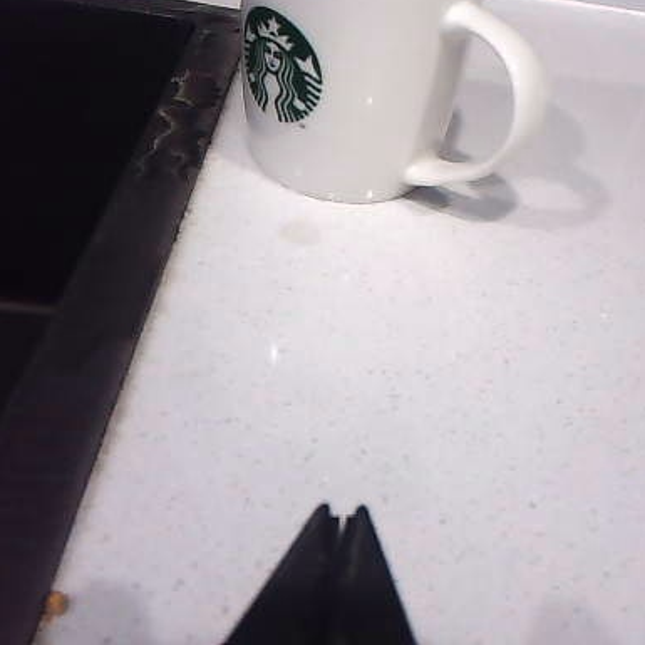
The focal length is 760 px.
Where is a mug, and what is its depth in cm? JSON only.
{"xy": [362, 9], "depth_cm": 23.9}
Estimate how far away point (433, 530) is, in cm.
18.7
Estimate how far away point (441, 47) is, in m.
0.258
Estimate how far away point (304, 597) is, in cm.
7.9
